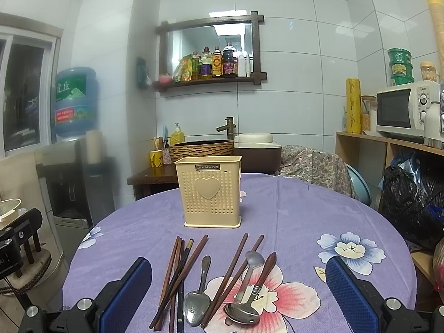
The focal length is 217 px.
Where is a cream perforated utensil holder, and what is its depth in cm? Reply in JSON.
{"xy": [208, 194], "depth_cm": 47.0}
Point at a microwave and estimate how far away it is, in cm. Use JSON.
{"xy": [406, 110], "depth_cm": 69.0}
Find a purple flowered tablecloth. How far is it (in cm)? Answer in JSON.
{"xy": [308, 215], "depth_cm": 53.2}
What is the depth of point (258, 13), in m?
1.13
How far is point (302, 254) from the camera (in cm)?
37.8
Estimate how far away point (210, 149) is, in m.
1.05
